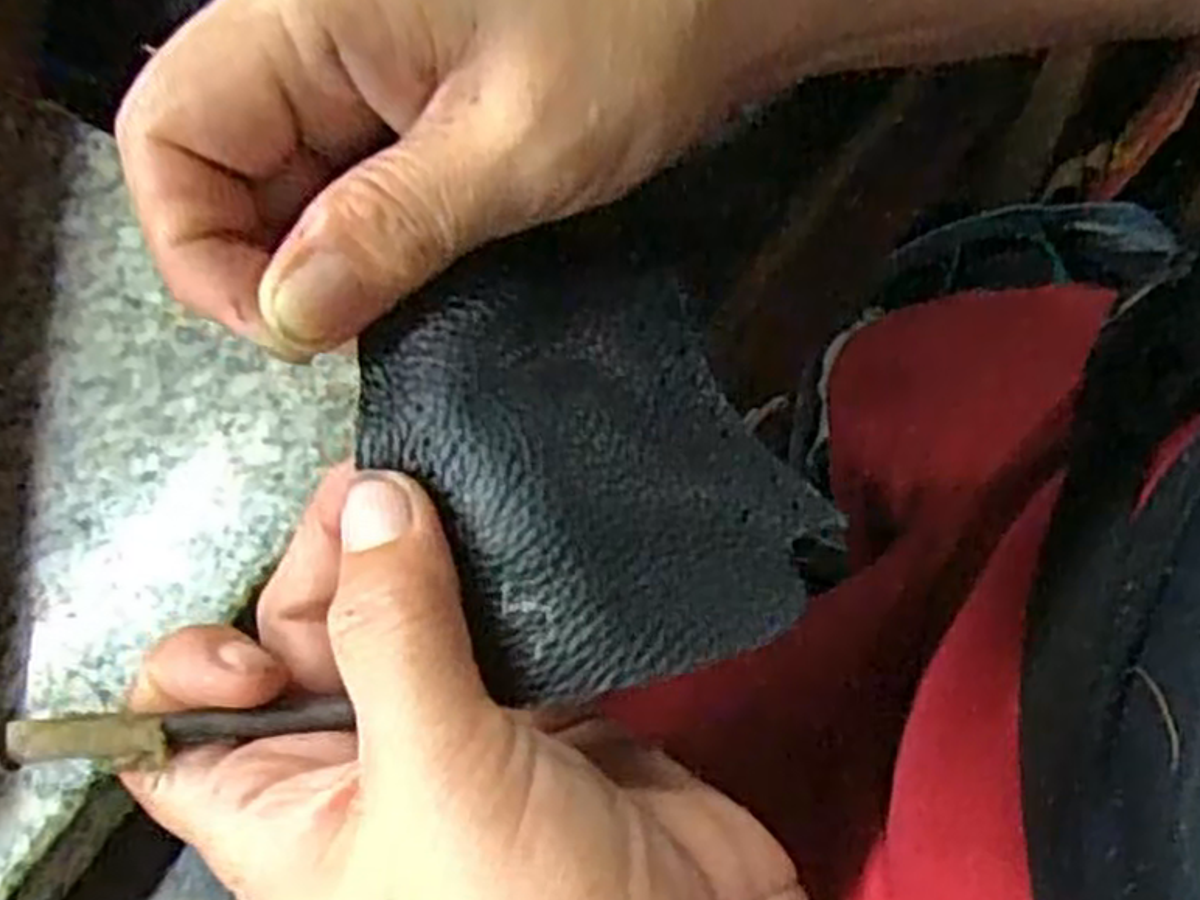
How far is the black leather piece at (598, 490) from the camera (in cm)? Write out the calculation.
Edges: (467, 259), (711, 666)
Physical size ≈ 8.6 cm
Size in the image = √((711 - 467)² + (666 - 259)²) = 475 px
Focal length ≈ 1130 px
Distance = focal length × physical size / size in the image = 1130 × 8.6 / 475 = 20.5 cm
